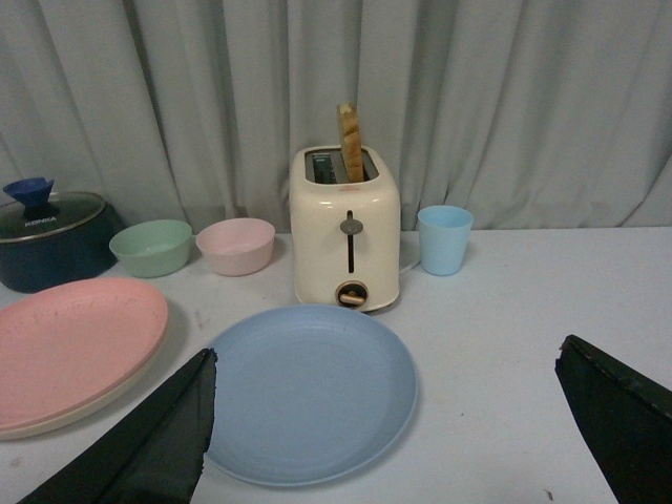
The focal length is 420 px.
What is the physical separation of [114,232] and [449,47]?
0.571 m

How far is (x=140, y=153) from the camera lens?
0.633 meters

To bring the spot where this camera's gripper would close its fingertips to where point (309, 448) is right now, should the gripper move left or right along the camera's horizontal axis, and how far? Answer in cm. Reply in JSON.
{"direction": "left", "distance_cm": 3.2}

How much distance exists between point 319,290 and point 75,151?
0.450 metres

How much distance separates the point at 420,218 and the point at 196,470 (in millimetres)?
535

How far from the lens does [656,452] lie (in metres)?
0.073

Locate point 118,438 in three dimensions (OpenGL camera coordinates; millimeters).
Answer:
(-37, -31, -70)

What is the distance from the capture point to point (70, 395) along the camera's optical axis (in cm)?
42.2

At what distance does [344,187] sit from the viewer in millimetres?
476

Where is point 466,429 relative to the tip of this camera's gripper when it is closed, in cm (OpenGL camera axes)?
(11.1, -13.6, -28.0)

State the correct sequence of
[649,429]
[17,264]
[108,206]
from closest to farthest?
[649,429] < [17,264] < [108,206]

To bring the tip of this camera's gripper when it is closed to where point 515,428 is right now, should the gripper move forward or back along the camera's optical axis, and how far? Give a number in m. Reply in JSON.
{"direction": "forward", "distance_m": 0.281}

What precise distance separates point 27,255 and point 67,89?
0.240 metres

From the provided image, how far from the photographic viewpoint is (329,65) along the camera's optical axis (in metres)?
0.568

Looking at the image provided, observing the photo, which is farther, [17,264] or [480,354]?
[17,264]

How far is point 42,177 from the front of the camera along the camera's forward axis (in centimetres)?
65.9

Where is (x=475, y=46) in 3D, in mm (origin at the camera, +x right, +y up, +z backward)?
(183, 278, -548)

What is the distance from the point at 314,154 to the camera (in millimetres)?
606

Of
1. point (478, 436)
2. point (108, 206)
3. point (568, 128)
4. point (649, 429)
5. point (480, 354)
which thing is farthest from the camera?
point (108, 206)

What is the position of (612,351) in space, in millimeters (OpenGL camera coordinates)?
(311, -106, -467)

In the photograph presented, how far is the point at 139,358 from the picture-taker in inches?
16.26

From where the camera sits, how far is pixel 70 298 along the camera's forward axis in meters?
0.544

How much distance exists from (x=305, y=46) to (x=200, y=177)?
0.260m

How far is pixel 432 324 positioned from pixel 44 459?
16.33 inches

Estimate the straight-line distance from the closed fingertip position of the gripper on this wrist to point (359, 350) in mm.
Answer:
376

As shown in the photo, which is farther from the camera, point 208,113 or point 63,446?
point 208,113

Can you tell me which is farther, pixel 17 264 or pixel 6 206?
pixel 6 206
